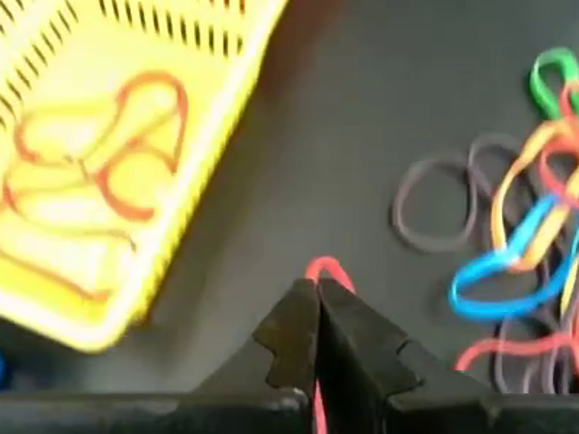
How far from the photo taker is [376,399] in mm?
62

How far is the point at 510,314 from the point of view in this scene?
0.184 metres

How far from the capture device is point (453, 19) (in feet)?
0.812

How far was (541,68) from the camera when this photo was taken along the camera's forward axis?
0.239 meters

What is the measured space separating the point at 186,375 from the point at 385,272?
8.9cm

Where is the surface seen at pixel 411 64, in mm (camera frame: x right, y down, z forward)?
(60, -76, 235)

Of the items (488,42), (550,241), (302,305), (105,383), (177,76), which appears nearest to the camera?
(302,305)

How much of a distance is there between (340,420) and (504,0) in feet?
0.834

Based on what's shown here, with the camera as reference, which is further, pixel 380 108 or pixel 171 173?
pixel 380 108

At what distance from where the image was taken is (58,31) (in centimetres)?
21.2

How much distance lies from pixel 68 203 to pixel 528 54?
0.233m

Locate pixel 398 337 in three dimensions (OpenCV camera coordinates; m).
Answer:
(0.017, 0.019, 0.076)

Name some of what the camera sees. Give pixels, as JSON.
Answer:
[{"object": "red band", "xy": [324, 266]}]

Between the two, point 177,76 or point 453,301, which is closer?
point 453,301

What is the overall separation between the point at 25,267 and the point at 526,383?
19.4 centimetres

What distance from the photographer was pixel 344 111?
223 mm

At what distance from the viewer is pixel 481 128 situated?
224 mm

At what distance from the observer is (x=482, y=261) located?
0.188 metres
